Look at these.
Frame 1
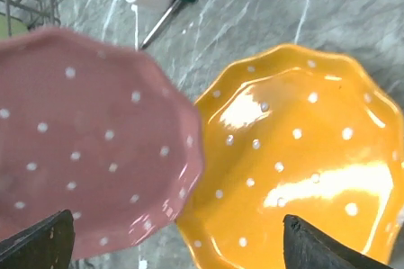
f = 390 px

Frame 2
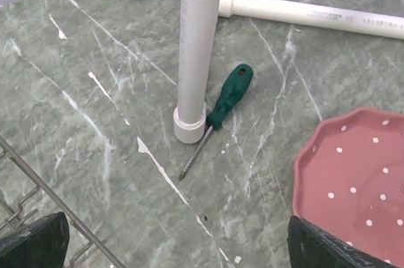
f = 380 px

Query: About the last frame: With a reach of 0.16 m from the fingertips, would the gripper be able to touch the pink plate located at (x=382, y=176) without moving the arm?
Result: no
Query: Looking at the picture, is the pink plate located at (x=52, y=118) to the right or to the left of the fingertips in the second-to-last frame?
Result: left
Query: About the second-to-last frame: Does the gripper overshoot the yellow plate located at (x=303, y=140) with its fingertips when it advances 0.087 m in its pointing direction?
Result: no
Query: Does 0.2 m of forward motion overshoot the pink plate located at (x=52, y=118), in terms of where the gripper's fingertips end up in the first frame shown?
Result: yes
